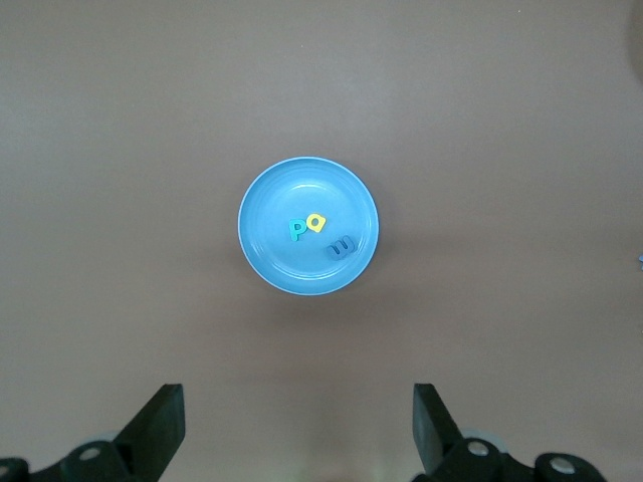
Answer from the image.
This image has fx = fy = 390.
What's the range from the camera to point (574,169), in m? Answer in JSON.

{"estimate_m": 0.543}

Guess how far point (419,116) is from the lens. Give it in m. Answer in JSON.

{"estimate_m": 0.534}

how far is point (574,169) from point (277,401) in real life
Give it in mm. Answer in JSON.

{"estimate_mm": 566}

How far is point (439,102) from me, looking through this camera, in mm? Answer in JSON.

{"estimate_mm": 530}

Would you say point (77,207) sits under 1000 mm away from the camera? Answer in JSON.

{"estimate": true}

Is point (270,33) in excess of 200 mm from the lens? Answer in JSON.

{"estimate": true}

